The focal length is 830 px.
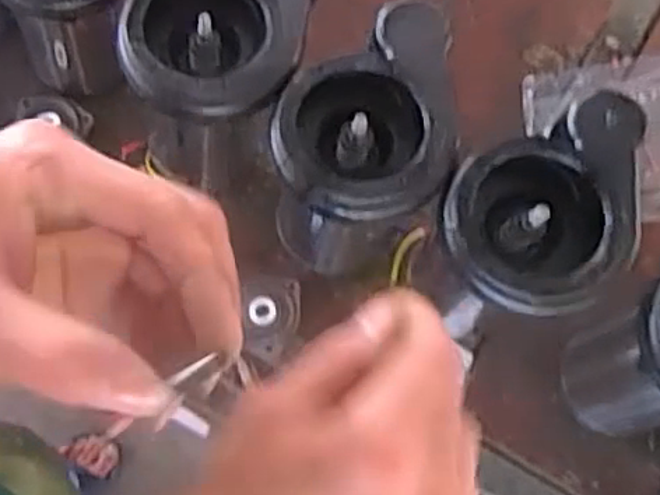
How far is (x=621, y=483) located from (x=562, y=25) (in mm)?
421

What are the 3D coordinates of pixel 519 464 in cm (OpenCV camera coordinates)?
(14.9, 17.7, 69.6)

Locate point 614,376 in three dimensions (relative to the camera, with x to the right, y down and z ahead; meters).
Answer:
(0.206, 0.097, 0.646)

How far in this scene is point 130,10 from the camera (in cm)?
57.0

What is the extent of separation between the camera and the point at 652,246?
75.5 centimetres

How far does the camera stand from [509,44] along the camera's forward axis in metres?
0.82

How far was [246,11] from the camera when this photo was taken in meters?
0.61

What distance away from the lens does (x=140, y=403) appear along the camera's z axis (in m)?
0.22

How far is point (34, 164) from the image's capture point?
231 mm

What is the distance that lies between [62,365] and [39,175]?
0.06 meters

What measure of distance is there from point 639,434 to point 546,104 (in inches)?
11.66

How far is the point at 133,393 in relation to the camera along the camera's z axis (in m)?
0.22

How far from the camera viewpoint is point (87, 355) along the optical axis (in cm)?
21.8

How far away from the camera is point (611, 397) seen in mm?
655

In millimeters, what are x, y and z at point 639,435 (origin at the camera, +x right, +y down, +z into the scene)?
(251, 157, 725)
